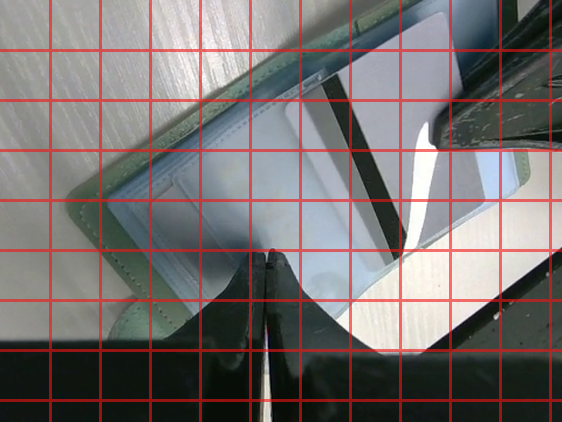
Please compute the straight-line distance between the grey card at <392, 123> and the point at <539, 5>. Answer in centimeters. 5.6 cm.
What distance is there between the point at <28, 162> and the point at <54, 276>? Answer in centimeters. 3.4 cm.
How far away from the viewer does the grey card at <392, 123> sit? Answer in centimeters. 15.1 cm.
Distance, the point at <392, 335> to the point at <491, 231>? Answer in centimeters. 7.4 cm.
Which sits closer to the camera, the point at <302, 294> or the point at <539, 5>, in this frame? The point at <302, 294>.
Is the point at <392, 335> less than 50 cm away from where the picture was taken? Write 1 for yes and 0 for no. 1
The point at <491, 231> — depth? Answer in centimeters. 23.6 cm.
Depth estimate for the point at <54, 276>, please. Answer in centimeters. 12.8 cm.
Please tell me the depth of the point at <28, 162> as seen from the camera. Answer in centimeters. 11.5 cm.
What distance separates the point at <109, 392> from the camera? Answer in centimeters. 3.2 cm.
